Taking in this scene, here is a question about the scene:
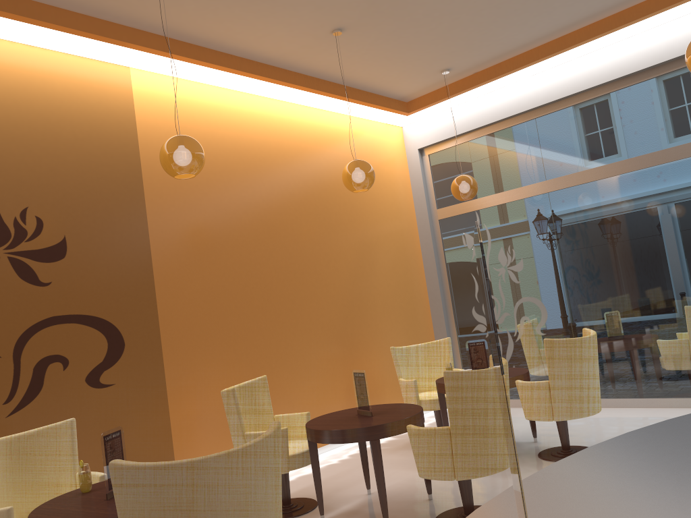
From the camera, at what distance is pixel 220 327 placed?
5579 mm

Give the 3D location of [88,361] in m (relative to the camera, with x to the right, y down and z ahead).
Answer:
(-1.99, 0.79, 4.64)

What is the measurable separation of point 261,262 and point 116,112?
1943 mm

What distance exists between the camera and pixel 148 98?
5411 millimetres

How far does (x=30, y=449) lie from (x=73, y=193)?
78.4 inches

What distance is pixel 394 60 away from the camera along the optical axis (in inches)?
248

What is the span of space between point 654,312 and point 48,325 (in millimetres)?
5749

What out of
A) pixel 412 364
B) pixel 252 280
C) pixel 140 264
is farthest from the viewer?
pixel 412 364

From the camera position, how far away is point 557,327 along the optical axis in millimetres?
6983

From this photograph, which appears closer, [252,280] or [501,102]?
[252,280]

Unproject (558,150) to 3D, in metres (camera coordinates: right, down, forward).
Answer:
(2.46, -1.25, 6.91)

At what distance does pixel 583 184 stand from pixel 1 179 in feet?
18.7

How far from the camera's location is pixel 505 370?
3799mm

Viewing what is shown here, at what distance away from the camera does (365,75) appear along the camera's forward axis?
660 centimetres

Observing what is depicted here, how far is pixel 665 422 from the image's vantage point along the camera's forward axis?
1361mm

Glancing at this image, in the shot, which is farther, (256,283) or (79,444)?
(256,283)

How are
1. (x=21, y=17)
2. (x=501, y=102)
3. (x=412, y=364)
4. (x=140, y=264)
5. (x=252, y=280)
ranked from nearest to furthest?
1. (x=21, y=17)
2. (x=140, y=264)
3. (x=252, y=280)
4. (x=412, y=364)
5. (x=501, y=102)

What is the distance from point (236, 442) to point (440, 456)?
65.1 inches

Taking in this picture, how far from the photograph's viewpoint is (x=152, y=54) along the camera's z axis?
5162 mm

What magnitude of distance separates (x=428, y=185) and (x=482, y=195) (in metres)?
0.84

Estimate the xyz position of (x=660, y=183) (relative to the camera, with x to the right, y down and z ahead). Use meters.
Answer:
(3.26, -0.78, 6.19)

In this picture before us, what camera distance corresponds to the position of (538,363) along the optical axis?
7146 millimetres
